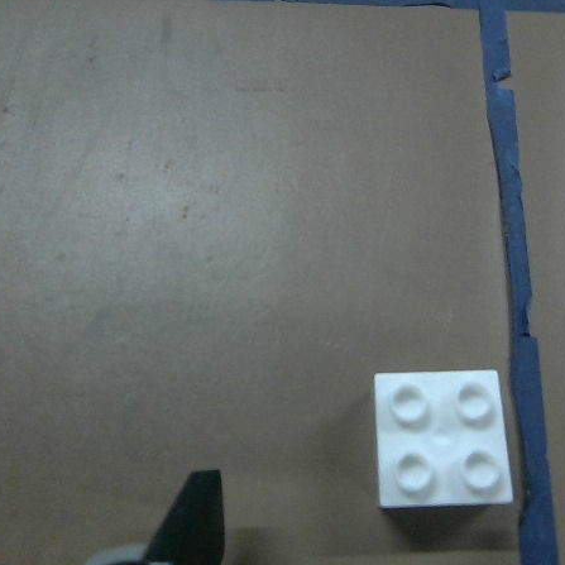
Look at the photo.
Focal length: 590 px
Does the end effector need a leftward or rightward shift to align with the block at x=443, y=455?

Right.

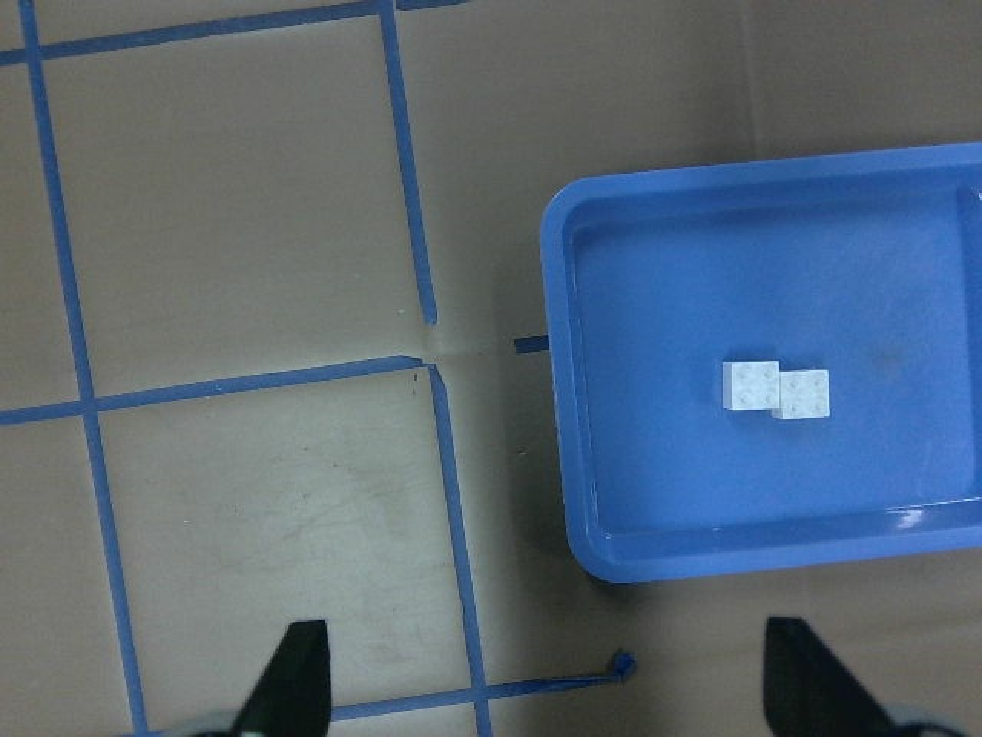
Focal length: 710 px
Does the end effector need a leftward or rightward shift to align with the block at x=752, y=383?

Right.

